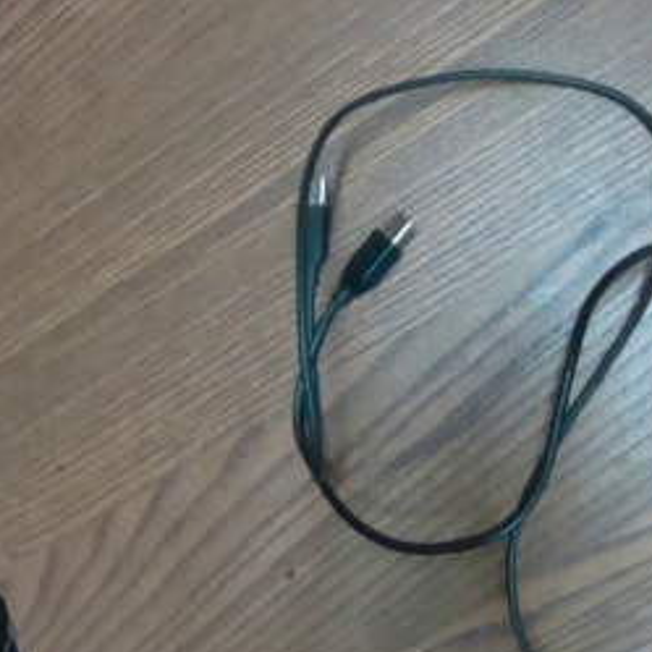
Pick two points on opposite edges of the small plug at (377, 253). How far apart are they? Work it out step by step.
Real span ≈ 4.1 cm
Edges: (349, 288), (407, 218)
Span in pixels = √((407 − 349)² + (288 − 218)²) = 91 px
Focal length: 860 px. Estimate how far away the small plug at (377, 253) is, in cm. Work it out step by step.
Depth = focal length × real span / span in pixels = 860 × 4.1 / 91 = 38.7 cm
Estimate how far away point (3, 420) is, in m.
0.405
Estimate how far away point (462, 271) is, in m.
0.377
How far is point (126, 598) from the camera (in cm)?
39.0
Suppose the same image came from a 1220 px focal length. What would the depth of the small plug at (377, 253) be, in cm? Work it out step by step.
Depth = focal length × real span / span in pixels = 1220 × 4.1 / 91 = 55.0 cm
